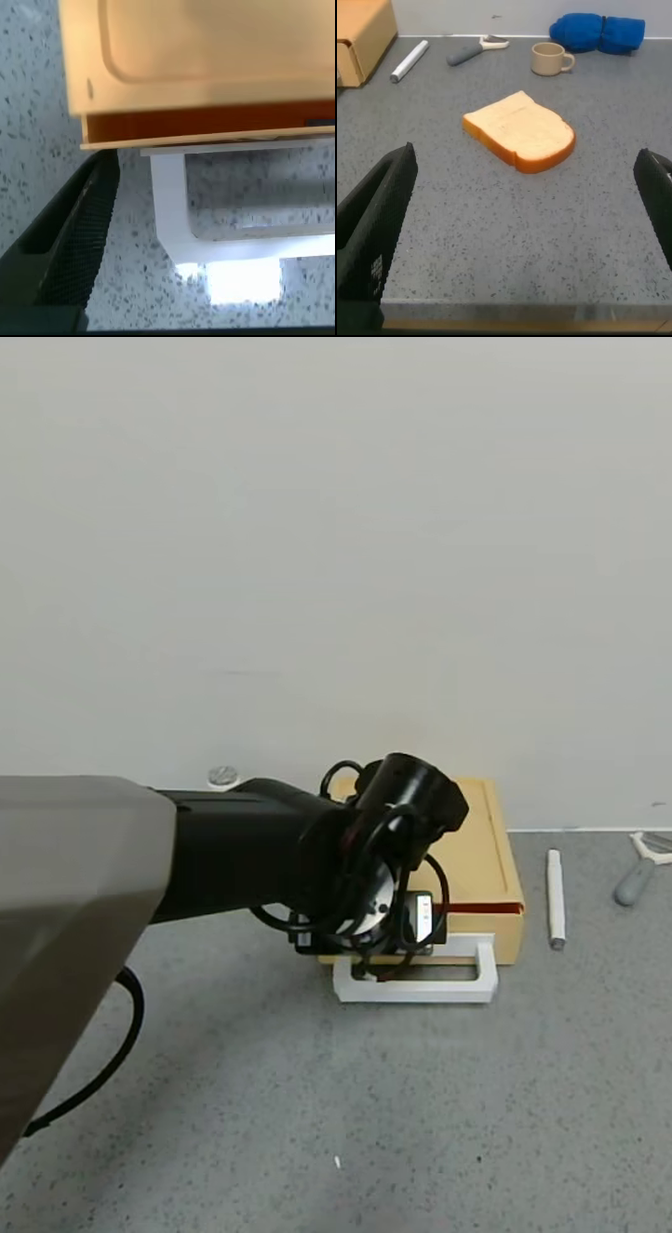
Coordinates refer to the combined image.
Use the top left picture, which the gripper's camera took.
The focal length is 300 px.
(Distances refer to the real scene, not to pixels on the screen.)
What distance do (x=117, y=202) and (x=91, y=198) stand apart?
8.9cm

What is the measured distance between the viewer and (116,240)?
185 mm

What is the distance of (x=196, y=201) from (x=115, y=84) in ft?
0.322

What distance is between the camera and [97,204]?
98 millimetres

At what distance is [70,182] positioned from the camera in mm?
97

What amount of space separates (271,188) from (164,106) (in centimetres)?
10.2

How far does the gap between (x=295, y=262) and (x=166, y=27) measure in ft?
0.495

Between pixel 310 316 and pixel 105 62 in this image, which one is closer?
pixel 105 62

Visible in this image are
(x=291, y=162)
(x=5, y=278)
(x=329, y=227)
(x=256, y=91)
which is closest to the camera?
(x=5, y=278)

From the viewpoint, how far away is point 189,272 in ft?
0.598

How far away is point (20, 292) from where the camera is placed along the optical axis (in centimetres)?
6.6

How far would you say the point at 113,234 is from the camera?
184 millimetres

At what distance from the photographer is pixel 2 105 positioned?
18.3 cm

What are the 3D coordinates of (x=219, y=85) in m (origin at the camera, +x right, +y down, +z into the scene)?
(0.017, -0.026, 0.094)

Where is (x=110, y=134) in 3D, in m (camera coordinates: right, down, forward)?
(-0.021, -0.013, 0.118)

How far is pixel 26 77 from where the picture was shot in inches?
7.07

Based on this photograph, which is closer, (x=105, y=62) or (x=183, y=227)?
(x=105, y=62)
